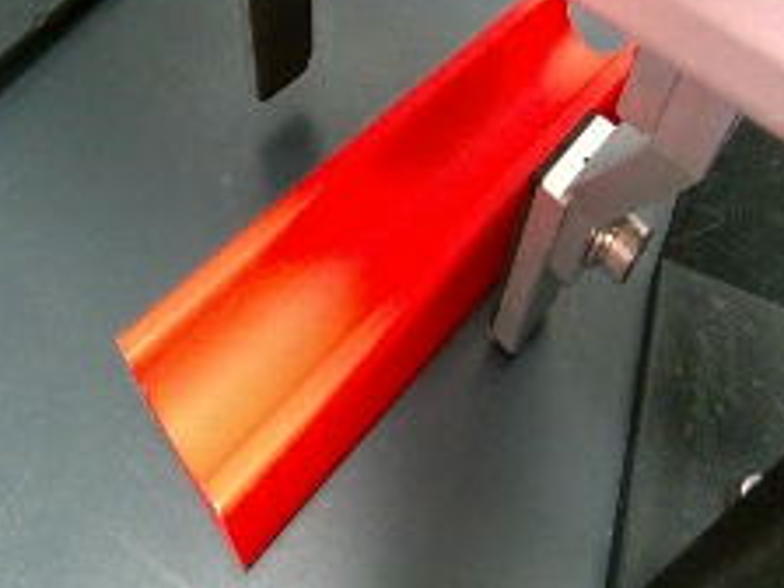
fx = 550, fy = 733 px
Along whichever side is longest, how long is the long bright red arch bar? Reply in plain English. Physically, the long bright red arch bar is about 14.7 centimeters in length.
What is the distance between the camera and the long bright red arch bar? Reply in plain English. Looking through the camera, the long bright red arch bar is about 11.8 centimeters away.
